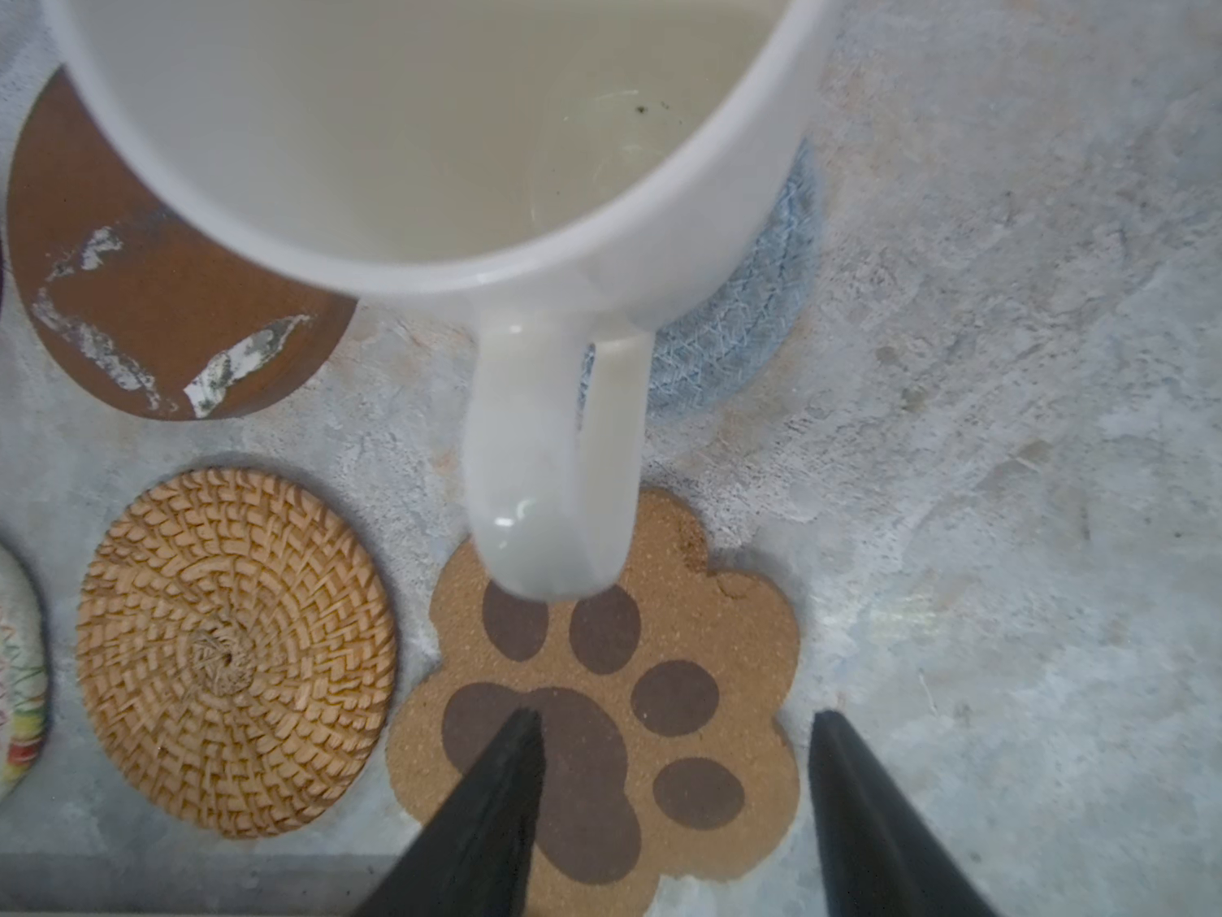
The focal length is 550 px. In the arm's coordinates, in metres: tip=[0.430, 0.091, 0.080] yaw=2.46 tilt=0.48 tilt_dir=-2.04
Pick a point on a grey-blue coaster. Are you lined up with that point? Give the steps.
Grey-blue coaster: pixel (721, 346)
Spot straight below the gripper: (691, 624)
Offset right in the image ≈ 0.009 m
Offset up in the image ≈ 0.072 m
Image right, in the arm's axes = (cos(yaw), sin(yaw)) = (cos(2.46), sin(2.46)) = (-0.777, 0.630)
Image up, in the arm's axes = (-sin(yaw), cos(yaw)) = (-0.630, -0.777)
Move = offset right · image right + offset up · image up = 0.009 · (-0.777, 0.630) + 0.072 · (-0.630, -0.777) = (-0.052, -0.050) m
Target = tip + move = (0.430, 0.091) + (-0.052, -0.050) = (0.378, 0.041) m
Distance to move = √((-0.052)² + (-0.050)²) = 0.072 m
Lined up (within 0.02 m)? 0.072 ≥ 0.02, so no
